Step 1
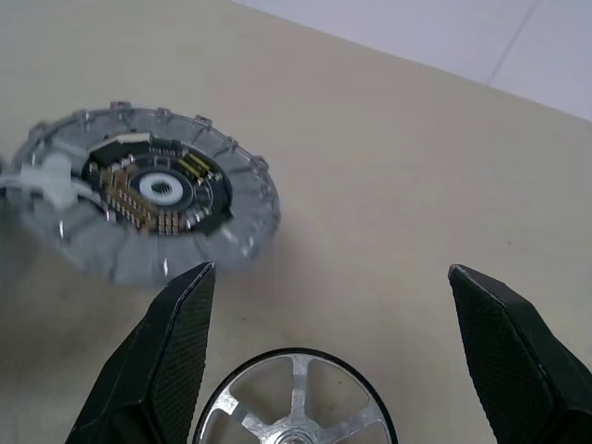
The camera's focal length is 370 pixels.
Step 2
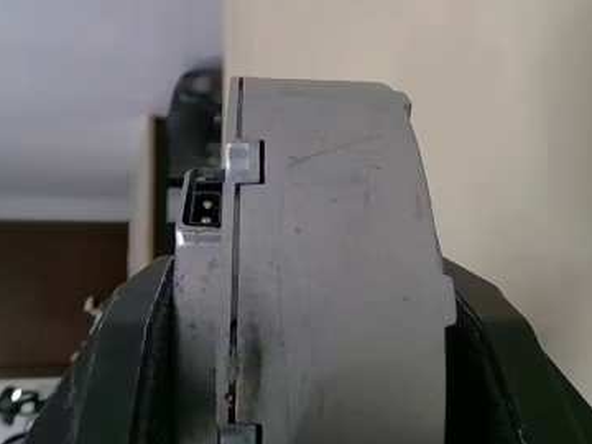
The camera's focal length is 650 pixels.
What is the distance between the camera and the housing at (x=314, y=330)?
around 2.9 in

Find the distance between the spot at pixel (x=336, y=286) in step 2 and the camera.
around 2.9 in

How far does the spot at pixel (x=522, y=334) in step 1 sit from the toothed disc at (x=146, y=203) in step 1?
around 5.0 in

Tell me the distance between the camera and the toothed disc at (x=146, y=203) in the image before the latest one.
around 5.6 in

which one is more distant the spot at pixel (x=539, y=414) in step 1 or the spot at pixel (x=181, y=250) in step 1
the spot at pixel (x=181, y=250) in step 1

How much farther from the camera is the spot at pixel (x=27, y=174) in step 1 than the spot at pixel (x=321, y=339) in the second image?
2.2 in

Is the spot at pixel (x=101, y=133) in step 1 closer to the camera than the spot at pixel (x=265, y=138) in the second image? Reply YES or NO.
NO

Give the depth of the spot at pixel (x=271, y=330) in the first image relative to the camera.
around 6.5 in

